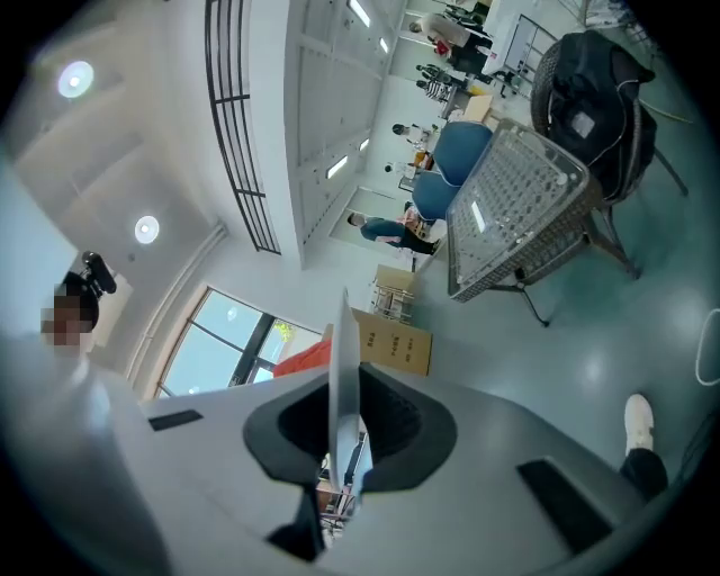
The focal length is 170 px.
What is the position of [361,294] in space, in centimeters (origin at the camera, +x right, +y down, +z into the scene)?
(5.6, 24.4, 388.4)

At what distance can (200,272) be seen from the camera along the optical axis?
3377 mm

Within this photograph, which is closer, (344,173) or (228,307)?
(228,307)

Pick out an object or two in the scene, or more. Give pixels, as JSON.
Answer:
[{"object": "watermelon", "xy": [302, 359]}, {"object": "plate", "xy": [343, 372]}]

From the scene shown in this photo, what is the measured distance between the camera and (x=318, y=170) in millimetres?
3335

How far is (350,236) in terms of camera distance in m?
4.876

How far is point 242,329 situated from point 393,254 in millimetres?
4214

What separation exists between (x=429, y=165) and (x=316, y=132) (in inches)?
182.88

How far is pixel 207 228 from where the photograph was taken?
3298mm

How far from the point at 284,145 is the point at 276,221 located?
1359 millimetres

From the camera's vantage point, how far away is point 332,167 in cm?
315.0

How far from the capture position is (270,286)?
3.596 m

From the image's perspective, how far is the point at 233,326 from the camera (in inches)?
125.87

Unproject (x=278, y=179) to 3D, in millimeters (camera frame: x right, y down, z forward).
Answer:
(-1134, -1464, 2046)

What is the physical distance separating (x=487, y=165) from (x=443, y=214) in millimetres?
824

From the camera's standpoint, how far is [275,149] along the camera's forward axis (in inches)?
66.01

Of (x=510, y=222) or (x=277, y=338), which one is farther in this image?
(x=277, y=338)

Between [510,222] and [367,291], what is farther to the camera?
[367,291]
